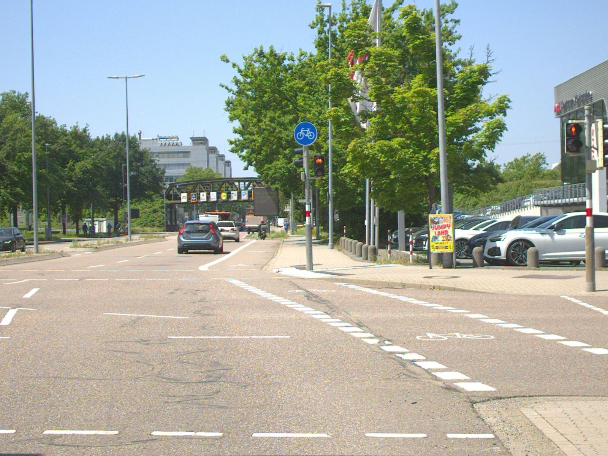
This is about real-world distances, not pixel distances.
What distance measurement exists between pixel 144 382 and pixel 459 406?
3.03m

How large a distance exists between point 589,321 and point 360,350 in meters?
4.50

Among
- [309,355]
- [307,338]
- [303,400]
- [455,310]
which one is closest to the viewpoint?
[303,400]

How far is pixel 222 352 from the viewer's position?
1340 centimetres

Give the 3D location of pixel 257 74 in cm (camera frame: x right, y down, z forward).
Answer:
(-232, -766, 6545)

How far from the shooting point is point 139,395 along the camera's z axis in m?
10.4

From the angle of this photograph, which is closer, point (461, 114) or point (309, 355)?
point (309, 355)

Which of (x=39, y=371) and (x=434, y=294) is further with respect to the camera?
(x=434, y=294)

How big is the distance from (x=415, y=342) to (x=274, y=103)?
52.0 meters

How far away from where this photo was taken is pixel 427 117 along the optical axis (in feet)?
107

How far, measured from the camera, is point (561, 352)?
13.3 metres

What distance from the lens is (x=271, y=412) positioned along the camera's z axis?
9.58 meters

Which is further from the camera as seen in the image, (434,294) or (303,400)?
(434,294)

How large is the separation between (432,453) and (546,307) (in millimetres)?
11537

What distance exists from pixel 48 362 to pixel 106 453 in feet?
16.1

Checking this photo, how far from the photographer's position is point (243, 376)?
38.1 ft

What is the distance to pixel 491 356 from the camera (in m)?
13.1

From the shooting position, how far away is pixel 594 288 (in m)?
23.8

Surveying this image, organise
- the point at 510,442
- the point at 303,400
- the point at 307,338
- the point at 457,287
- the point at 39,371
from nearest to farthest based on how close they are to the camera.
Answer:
the point at 510,442 → the point at 303,400 → the point at 39,371 → the point at 307,338 → the point at 457,287

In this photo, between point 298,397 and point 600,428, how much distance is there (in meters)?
2.62

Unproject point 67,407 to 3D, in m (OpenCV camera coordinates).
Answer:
(-1.75, 1.32, 9.64)

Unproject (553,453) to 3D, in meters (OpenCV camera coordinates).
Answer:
(1.53, 1.38, 8.01)

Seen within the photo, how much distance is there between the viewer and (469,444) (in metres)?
8.36
